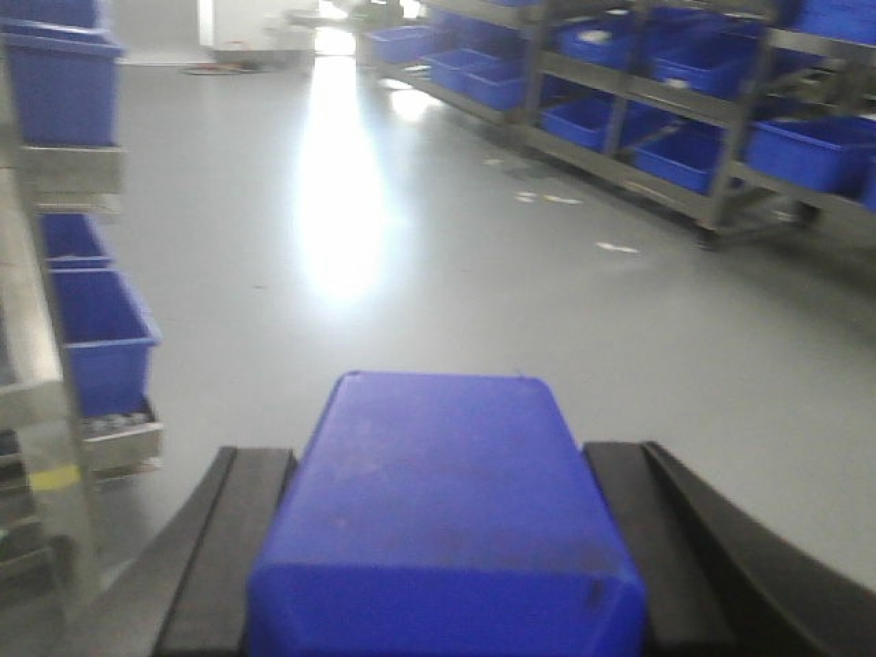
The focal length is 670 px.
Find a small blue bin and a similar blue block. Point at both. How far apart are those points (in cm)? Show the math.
Small blue bin: at (789, 149), depth: about 194.0 cm
Similar blue block: at (442, 527), depth: about 8.0 cm
Gap across the image: about 110.6 cm
Depth gap = 194.0 - 8.0 = 186.0 cm
Total distance = sqrt(gap across the image^2 + depth gap^2) = sqrt(110.6^2 + 186.0^2) = 216.4 cm
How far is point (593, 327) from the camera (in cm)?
220.8
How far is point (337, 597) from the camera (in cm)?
7.2
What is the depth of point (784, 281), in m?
2.557
